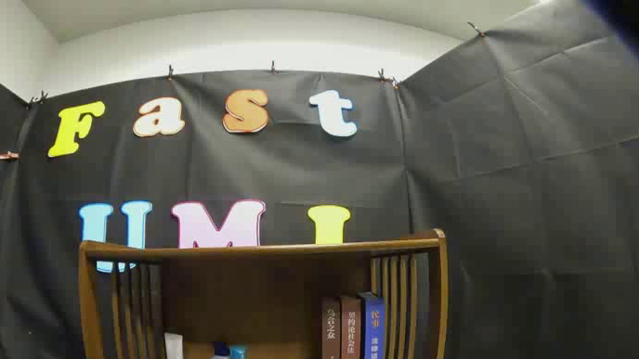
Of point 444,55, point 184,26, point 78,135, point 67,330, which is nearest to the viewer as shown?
point 67,330

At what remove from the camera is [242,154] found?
1.17m

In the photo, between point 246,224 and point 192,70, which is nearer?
point 246,224

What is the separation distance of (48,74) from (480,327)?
2.71 metres

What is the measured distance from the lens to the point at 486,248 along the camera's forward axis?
2.937 feet

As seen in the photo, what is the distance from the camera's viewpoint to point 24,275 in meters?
0.76

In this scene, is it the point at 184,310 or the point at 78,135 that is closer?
the point at 184,310

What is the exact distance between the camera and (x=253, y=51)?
4.906 feet

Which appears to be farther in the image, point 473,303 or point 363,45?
point 363,45

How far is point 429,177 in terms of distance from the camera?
3.939 feet

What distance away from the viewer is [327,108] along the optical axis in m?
1.34

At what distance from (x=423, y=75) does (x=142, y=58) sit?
148.1 cm

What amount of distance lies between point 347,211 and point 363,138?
38.4 centimetres

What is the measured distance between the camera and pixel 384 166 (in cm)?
125.8

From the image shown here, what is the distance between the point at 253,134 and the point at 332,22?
1.15 meters

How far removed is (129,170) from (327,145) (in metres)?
0.82

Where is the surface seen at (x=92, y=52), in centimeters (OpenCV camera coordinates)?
(-135.2, -108.2, 140.9)

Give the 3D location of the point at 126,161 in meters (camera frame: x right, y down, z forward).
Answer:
(-0.777, -0.122, 1.079)

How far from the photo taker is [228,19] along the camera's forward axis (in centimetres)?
163.2

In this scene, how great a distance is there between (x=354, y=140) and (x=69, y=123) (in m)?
1.36

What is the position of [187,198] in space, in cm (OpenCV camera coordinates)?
(-48.8, 6.7, 105.5)

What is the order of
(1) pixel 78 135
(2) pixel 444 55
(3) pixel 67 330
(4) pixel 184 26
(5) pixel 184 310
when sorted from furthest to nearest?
(4) pixel 184 26 > (2) pixel 444 55 > (1) pixel 78 135 > (3) pixel 67 330 > (5) pixel 184 310

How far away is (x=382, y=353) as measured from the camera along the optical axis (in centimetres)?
48.7
